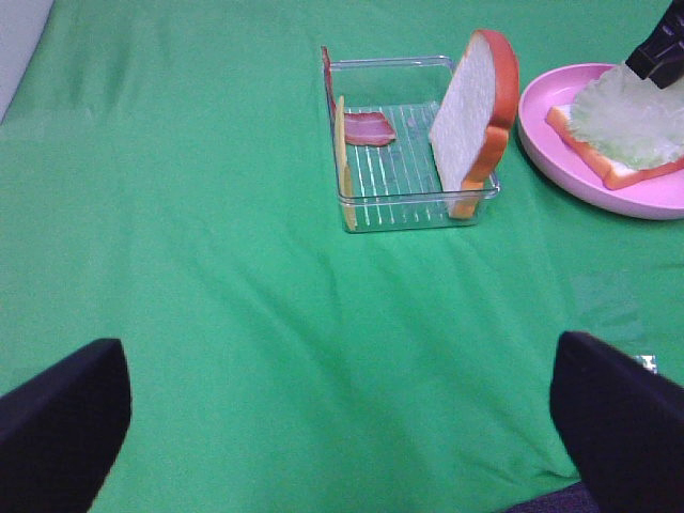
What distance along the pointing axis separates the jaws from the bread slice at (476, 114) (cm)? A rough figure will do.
About 32 cm along the axis.
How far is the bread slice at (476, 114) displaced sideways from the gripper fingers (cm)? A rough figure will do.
11 cm right, more or less.
